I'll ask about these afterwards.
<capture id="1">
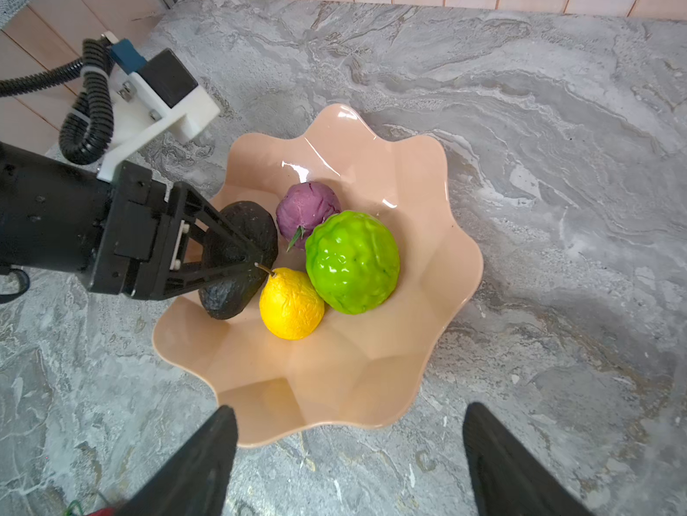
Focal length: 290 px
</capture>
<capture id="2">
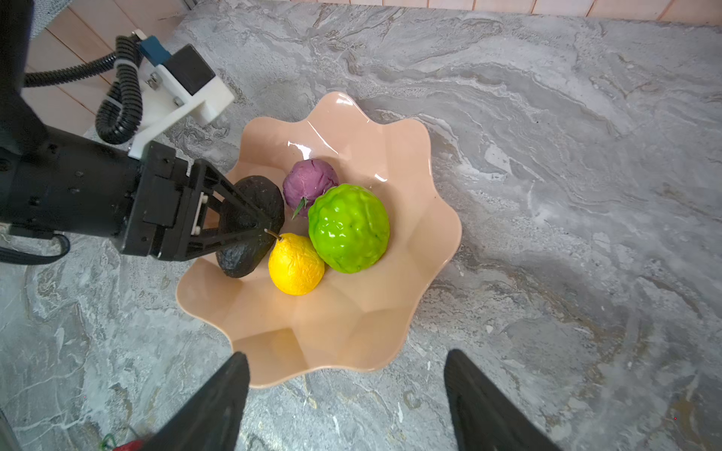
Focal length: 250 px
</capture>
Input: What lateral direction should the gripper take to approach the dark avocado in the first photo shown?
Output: left
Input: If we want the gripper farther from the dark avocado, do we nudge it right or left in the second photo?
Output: right
